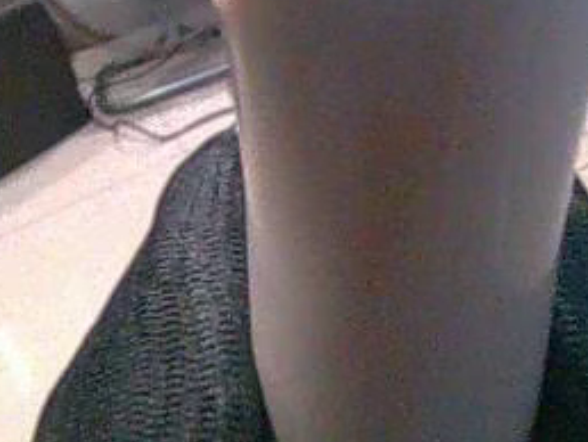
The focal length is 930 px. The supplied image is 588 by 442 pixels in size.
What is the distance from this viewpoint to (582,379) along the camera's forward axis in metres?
0.063

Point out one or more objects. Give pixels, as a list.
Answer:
- pale broom handle [438,89]

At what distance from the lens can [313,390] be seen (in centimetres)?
5.9

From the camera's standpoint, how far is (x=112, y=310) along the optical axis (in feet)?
0.245

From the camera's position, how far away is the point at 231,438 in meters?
0.056

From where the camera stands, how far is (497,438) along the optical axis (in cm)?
6.3

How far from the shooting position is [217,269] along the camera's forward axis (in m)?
0.063

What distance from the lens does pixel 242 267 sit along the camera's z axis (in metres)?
0.064

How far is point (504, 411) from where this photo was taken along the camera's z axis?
6.2 cm
